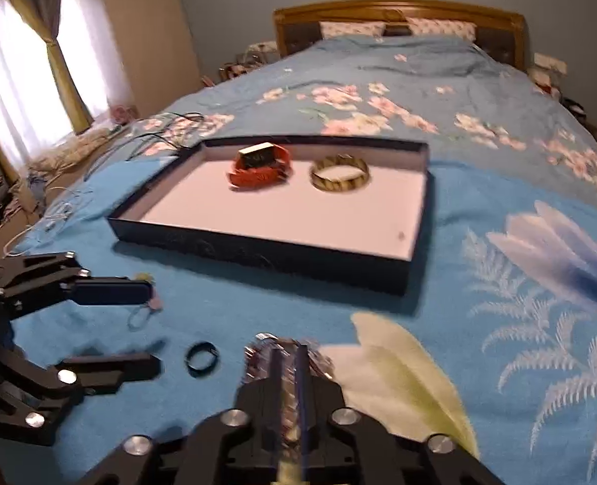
How long would a straight line from pixel (118, 368) to pixel (195, 116) be, in centimetres?
112.9
How long would a straight line from pixel (397, 353) to pixel (79, 467) be, in centimetres?
21.2
How long would a straight line from pixel (114, 406) to pixel (425, 64) be, in centimetres?
170.9
From this vantage point, how far off is pixel (450, 300), in centimetres?
18.2
What depth would a depth sensor at the camera report for pixel (114, 406), in centimetres?
15.4
Of pixel (425, 64) and pixel (397, 353), which lies nearer to the camera?
pixel (397, 353)
